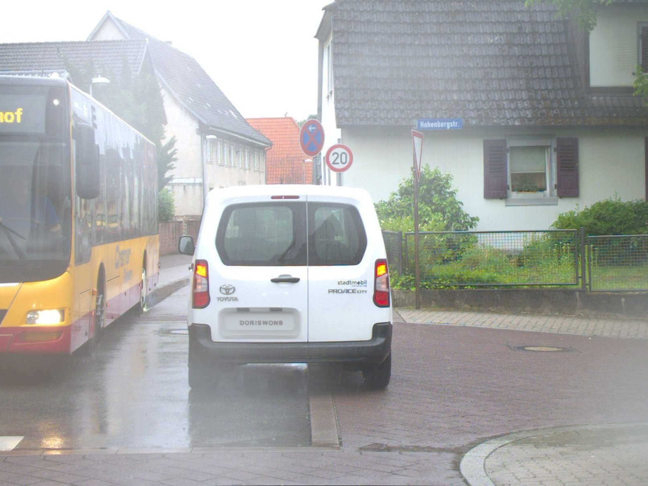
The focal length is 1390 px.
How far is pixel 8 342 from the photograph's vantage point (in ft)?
40.6

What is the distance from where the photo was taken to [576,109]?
29.8 metres

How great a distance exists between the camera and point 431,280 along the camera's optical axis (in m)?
20.4

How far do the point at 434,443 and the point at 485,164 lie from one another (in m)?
20.4

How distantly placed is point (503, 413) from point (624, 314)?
8.68 m

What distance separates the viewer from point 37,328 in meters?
12.3

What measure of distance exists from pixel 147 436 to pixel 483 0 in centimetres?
2249

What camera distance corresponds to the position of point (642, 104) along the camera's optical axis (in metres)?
30.0

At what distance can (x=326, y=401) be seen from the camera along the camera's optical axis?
1162cm

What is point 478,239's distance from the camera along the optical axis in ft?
93.0

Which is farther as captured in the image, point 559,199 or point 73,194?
point 559,199

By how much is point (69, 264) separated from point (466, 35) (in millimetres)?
20134

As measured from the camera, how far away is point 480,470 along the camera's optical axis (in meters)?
8.81

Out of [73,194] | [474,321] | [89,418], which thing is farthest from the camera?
[474,321]

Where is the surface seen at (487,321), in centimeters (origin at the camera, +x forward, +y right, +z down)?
(1871, 220, 105)

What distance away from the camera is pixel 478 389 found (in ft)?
41.6

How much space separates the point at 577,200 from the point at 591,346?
43.4 feet

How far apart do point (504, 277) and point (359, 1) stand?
42.8ft

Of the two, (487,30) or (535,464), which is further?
(487,30)

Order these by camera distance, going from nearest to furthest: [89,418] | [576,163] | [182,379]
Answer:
[182,379]
[89,418]
[576,163]

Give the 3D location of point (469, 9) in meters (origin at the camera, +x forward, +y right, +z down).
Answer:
(31.77, 3.33, -5.32)

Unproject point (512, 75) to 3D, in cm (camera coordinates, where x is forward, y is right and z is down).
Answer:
(3060, 415, -367)
